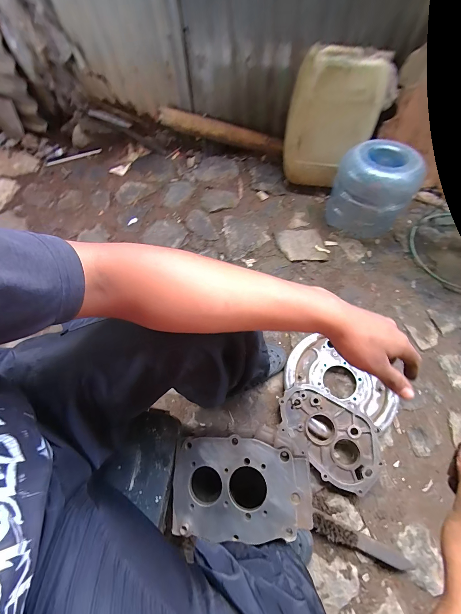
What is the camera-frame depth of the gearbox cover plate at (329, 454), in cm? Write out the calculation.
Edges: (291, 387), (374, 484)
Actual span parallel to the image plane ≈ 32.9 cm
Apparent span = √((374 − 291)² + (484 − 387)²) = 128 px
Focal length ≈ 260 px
Depth = focal length × actual span ÷ apparent span = 260 × 32.9 ÷ 128 = 66.8 cm
